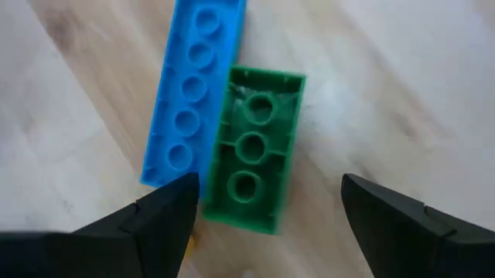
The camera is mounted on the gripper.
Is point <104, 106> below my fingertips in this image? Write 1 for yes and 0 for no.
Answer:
0.
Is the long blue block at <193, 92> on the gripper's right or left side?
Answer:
Looks like left.
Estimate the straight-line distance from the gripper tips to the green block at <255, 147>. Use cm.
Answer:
approx 1.8 cm
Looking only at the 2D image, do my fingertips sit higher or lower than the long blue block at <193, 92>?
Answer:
In the 2D image, the fingertips appear lower than the long blue block at <193, 92>.
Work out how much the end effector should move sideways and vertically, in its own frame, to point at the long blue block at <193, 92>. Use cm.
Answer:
Go 3.5 cm to the left and 3.6 cm up.
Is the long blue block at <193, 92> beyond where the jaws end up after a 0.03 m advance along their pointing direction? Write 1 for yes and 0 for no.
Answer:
0
